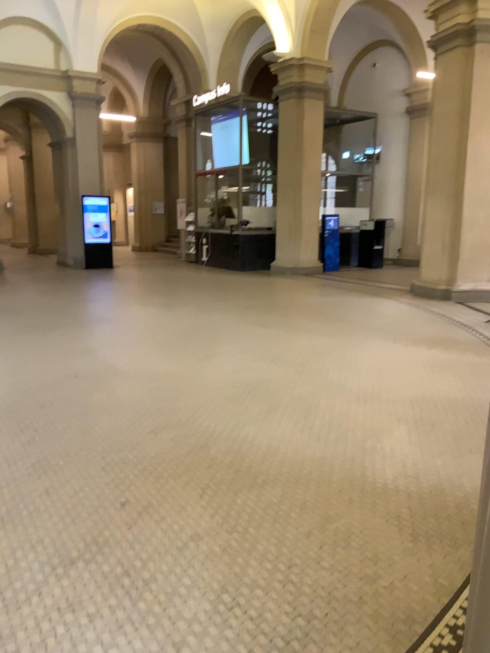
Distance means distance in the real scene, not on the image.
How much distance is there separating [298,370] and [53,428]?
2.17m

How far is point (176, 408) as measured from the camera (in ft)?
12.8

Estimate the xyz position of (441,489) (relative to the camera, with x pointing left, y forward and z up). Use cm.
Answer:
(-100, 278, -84)

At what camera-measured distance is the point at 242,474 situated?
2928mm

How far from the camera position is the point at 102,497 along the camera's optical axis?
8.75 ft

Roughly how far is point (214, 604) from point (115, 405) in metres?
2.19

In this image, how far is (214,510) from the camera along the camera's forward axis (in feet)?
8.44

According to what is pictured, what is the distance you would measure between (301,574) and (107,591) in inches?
28.9

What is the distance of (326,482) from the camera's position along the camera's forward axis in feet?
9.34

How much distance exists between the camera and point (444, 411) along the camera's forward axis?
392cm

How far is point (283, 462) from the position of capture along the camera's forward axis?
3.08m

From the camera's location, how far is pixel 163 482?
283 centimetres

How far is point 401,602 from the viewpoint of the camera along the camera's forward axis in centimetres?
197

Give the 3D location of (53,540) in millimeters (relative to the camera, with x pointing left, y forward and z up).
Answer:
(818, 2316, -920)

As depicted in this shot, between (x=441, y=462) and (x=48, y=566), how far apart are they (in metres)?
2.12

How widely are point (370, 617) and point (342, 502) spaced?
0.77 m

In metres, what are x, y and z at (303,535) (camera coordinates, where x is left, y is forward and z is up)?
(-0.25, 2.37, -0.92)
